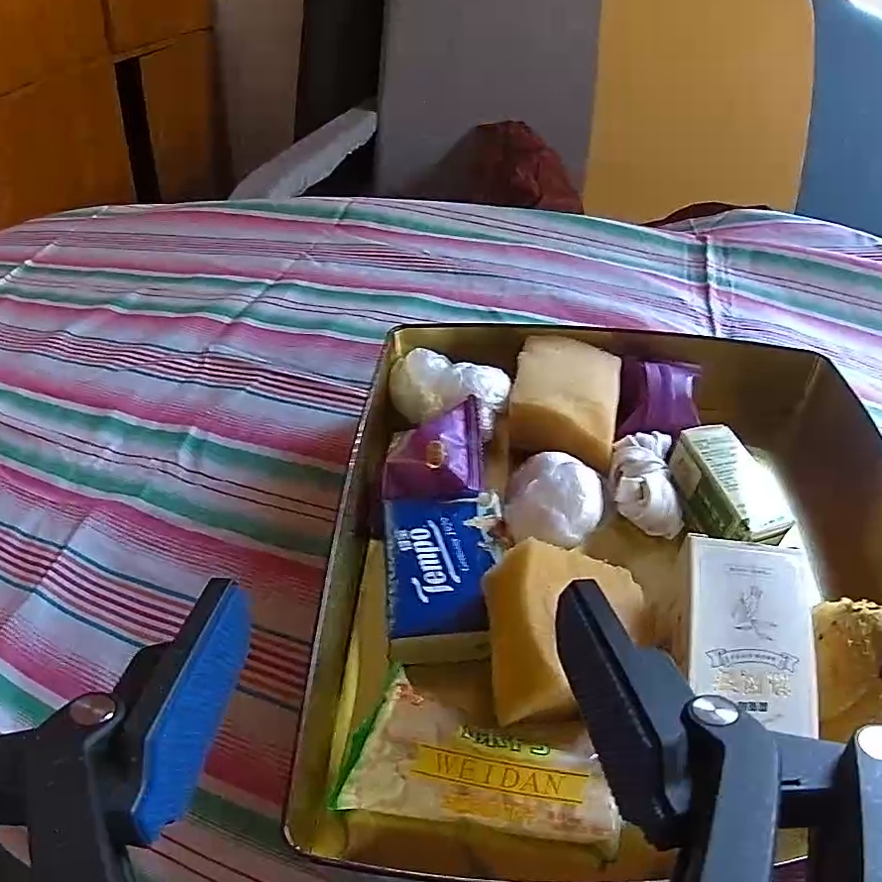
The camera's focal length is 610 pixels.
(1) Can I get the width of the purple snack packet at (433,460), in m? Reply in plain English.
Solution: The real-world width of the purple snack packet at (433,460) is close to 0.043 metres.
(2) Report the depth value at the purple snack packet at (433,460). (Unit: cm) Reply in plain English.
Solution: From the lens, the purple snack packet at (433,460) is about 26.9 centimetres away.
